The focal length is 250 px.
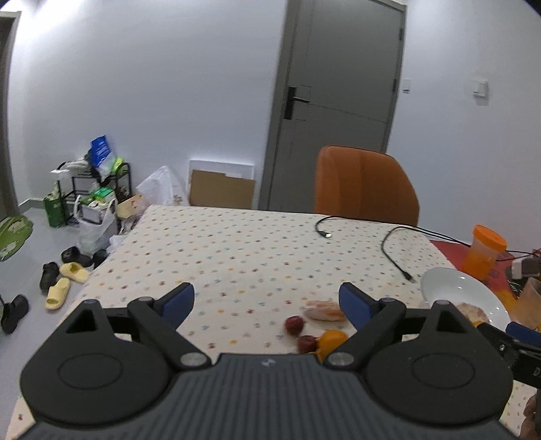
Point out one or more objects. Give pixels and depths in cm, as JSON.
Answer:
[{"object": "bench", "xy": [237, 244], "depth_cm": 45.6}, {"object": "plate", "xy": [450, 281], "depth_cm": 38.3}]

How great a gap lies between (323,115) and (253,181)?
67.8 centimetres

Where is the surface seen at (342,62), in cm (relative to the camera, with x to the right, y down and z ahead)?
(51.0, -113.9, 142.7)

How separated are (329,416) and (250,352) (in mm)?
245

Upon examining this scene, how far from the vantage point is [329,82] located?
4.899ft

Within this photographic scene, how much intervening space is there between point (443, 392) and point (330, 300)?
0.327 m

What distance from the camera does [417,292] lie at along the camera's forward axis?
0.387 meters

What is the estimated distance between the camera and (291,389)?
4.9 centimetres

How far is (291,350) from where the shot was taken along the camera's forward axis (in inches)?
10.58

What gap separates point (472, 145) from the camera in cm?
87.0

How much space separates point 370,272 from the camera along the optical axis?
428mm

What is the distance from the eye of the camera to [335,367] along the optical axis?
0.057 meters

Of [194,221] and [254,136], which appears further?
[254,136]

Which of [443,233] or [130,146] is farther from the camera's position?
[130,146]

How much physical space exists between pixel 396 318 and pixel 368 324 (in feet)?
0.041

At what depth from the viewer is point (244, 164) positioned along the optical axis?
1740 mm

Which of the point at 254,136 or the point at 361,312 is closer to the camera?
the point at 361,312

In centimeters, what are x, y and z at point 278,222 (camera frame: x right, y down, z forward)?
(2.2, -1.1, 55.8)
